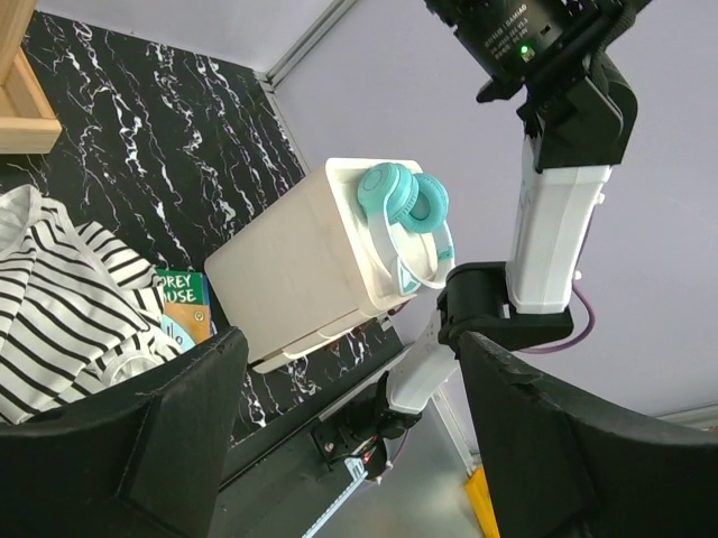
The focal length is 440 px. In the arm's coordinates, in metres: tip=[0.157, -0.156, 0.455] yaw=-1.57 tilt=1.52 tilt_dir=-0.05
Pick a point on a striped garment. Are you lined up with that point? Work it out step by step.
Striped garment: at (81, 297)
Spot straight below the gripper: (10, 491)
Offset right in the image: about -0.025 m (measured in the arm's xy plane; from this camera angle, the point appears right of the landing spot)
Offset up in the image: about 0.173 m
Image right, in the arm's axes = (cos(yaw), sin(yaw)) = (cos(-1.57), sin(-1.57)) = (0.001, -1.000)
Image up, in the arm's axes = (-sin(yaw), cos(yaw)) = (1.000, 0.001)
Move = offset right * image right + offset up * image up = -0.025 * (0.001, -1.000) + 0.173 * (1.000, 0.001) = (0.173, 0.025) m
New position = tip + move = (0.157, -0.156) + (0.173, 0.025) = (0.330, -0.131) m
Length of the move = sqrt(0.173^2 + 0.025^2) = 0.175 m
Lined up (within 0.02 m)? 0.175 >= 0.02, so no
